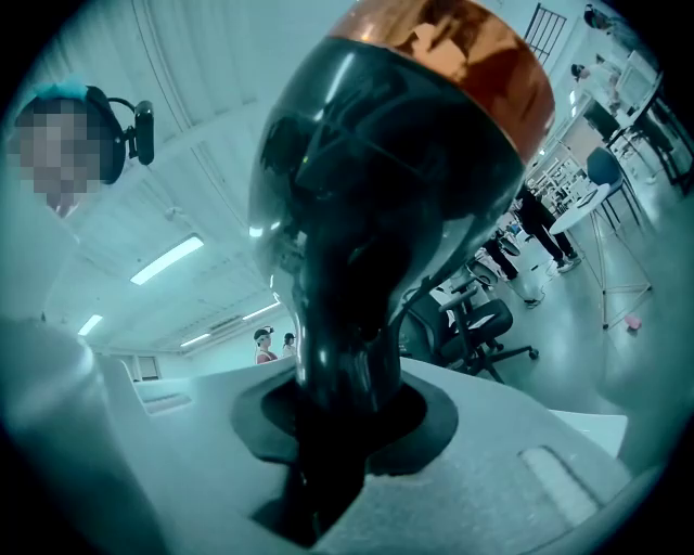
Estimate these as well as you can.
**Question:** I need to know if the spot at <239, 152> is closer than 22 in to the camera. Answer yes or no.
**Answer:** No.

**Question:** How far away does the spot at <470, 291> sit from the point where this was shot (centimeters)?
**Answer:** 71.3 cm.

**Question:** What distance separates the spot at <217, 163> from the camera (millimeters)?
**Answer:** 1117 mm.

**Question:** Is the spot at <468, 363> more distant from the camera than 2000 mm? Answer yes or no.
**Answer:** No.

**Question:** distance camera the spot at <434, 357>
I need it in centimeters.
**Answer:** 98.9 cm.

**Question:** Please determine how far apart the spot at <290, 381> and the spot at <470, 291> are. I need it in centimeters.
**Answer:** 92.0 cm.

